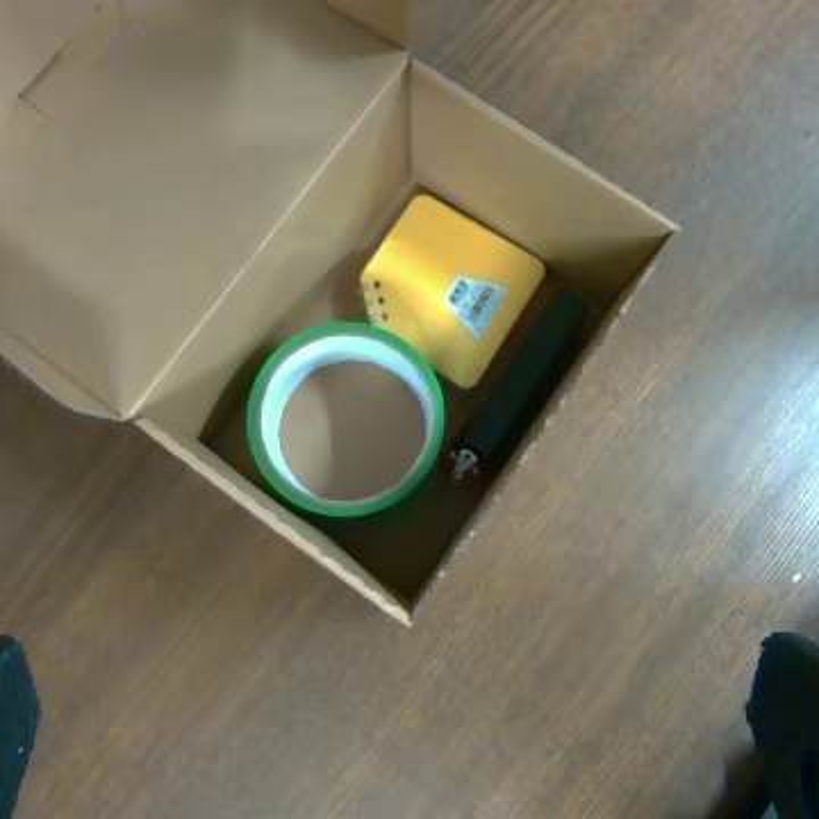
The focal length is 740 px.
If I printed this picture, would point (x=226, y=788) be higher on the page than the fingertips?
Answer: no
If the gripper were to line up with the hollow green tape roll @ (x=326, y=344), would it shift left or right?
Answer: left
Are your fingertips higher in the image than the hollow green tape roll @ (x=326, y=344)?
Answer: no
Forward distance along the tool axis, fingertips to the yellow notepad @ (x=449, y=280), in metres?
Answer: 0.30 m
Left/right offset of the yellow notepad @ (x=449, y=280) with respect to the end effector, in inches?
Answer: right: 1 in
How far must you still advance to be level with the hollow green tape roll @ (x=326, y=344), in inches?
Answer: 10 in
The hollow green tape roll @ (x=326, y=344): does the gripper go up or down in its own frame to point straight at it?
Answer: down
